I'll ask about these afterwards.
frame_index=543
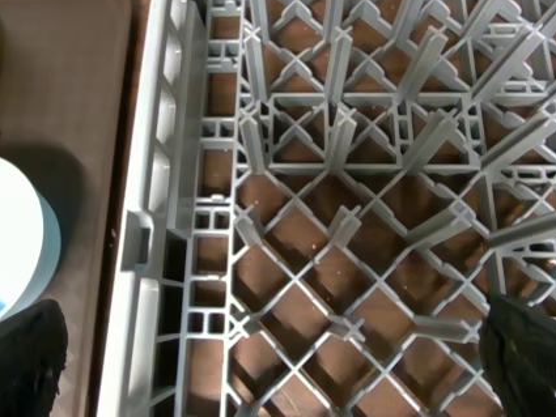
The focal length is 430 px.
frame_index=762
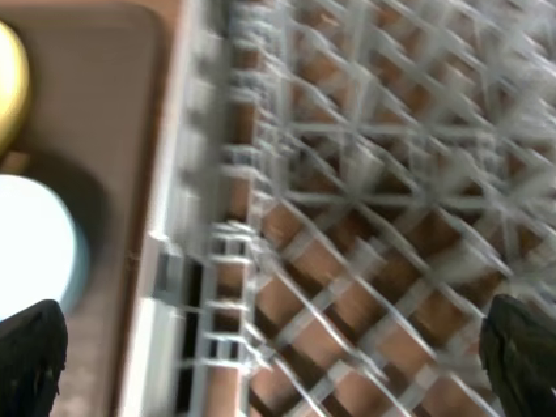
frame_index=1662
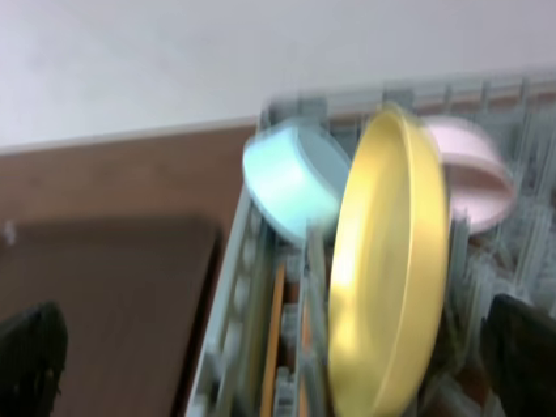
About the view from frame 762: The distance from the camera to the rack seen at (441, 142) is 31.6 cm.
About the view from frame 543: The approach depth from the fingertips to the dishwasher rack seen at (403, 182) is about 20.1 cm.
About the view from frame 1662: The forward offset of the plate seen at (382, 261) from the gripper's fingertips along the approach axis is 17.1 cm.
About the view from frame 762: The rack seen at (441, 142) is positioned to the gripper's right.
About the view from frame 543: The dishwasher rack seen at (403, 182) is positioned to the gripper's right.
